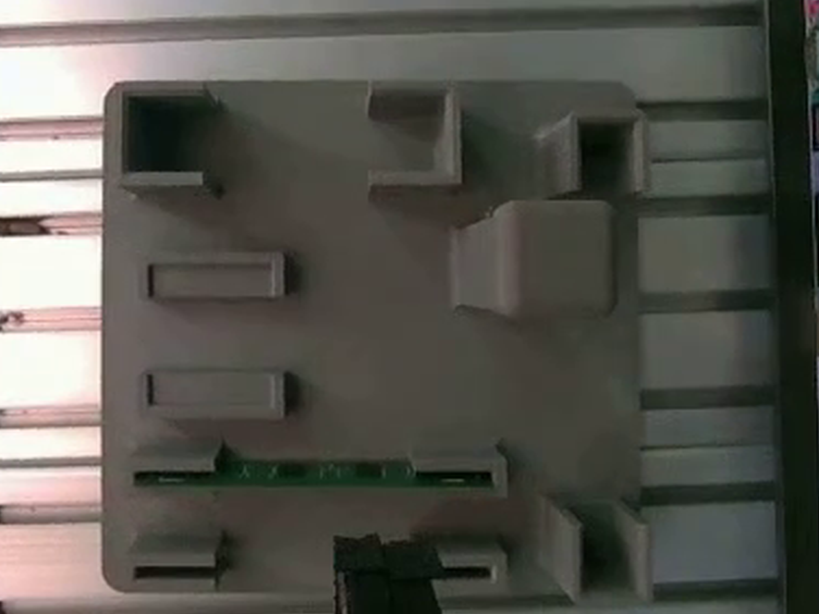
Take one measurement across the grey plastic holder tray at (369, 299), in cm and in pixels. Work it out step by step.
Actual size ≈ 21.5 cm
Edge pixels: (103, 340), (637, 340)
Apparent size = 637 - 103 = 534 px
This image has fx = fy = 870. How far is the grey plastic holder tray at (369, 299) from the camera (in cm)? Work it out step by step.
Depth = focal length · actual size / apparent size = 870 · 21.5 / 534 = 35.0 cm
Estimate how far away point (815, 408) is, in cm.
33.5
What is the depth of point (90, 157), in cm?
35.8
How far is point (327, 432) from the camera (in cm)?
34.7
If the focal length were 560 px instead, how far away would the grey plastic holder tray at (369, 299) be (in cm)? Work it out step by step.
Depth = focal length · actual size / apparent size = 560 · 21.5 / 534 = 22.5 cm
